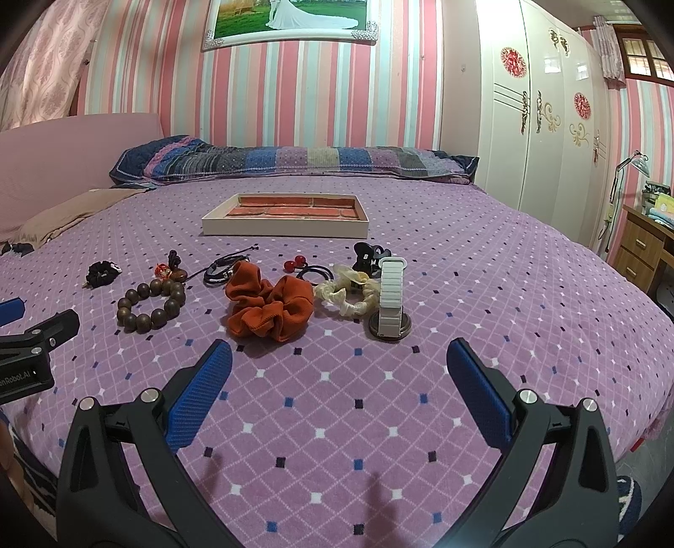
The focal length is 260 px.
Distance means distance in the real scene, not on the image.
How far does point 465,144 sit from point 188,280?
5.579ft

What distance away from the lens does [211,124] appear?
1.644 meters

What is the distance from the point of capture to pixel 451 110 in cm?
150.2

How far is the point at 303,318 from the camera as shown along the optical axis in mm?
231

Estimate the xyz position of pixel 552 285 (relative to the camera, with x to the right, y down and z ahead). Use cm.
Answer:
(37.2, 2.9, 33.2)

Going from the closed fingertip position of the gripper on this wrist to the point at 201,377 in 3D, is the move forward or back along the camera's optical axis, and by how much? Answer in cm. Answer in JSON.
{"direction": "back", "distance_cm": 4.9}

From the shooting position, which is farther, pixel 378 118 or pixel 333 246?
pixel 378 118

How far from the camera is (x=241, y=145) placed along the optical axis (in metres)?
1.745

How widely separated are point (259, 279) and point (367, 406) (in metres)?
0.154

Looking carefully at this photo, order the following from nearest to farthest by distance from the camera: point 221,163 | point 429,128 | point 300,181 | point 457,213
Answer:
point 457,213, point 300,181, point 221,163, point 429,128

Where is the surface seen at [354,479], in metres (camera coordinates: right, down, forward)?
(0.012, 0.140, 0.130)

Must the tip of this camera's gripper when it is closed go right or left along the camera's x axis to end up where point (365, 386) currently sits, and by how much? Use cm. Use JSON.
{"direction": "right", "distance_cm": 2.2}

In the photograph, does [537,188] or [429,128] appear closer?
[537,188]

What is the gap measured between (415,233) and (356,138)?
1.529m

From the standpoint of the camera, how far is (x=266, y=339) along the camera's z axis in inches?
9.11

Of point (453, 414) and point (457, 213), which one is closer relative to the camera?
point (453, 414)

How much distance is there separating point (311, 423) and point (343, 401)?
3.1 cm

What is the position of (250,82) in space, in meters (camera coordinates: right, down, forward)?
(-0.646, -1.402, 1.520)

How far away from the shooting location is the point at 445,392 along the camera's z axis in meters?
0.186

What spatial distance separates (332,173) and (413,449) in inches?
49.71

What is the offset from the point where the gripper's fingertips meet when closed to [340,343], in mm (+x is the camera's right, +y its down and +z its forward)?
(2, 32, 104)

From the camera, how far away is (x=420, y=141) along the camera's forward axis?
5.838 feet

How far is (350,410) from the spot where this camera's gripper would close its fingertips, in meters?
0.085

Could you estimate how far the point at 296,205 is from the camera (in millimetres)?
687

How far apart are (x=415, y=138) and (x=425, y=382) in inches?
78.55

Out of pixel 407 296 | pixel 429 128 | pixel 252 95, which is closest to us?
pixel 407 296
